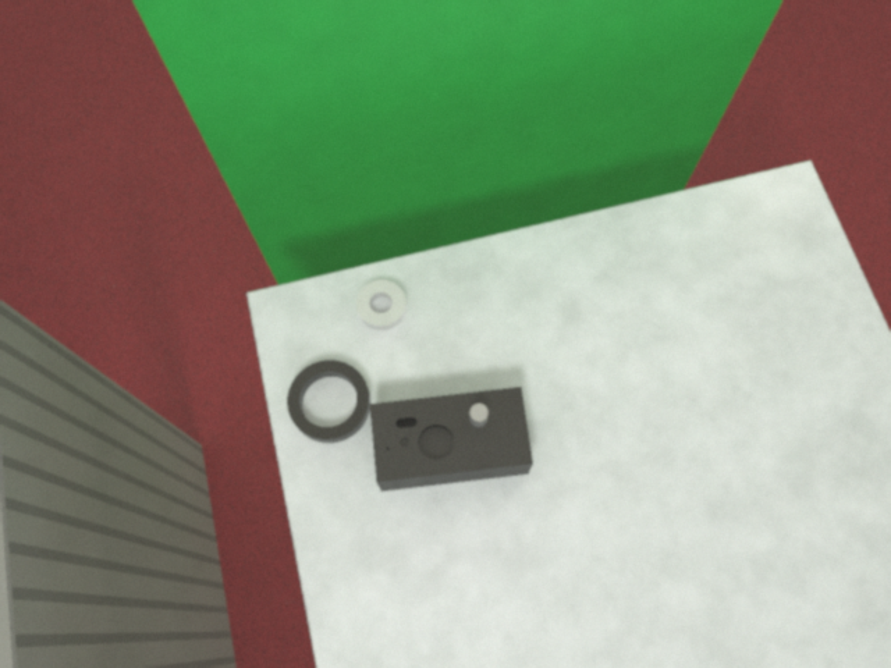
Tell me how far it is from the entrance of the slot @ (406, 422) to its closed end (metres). 0.021 meters
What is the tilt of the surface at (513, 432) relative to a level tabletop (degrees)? 0°
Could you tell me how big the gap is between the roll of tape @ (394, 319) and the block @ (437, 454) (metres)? 0.123 meters
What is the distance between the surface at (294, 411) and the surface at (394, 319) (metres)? 0.185 meters
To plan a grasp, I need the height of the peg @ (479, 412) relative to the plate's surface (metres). 0.030 meters
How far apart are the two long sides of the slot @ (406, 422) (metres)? 0.013 meters
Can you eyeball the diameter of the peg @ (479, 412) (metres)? 0.022 meters
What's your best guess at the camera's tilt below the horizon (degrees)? 70°
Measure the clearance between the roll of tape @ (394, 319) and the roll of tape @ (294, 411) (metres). 0.065 meters
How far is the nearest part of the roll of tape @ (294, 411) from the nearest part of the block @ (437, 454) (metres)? 0.009 meters
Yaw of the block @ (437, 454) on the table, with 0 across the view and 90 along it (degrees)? 7°
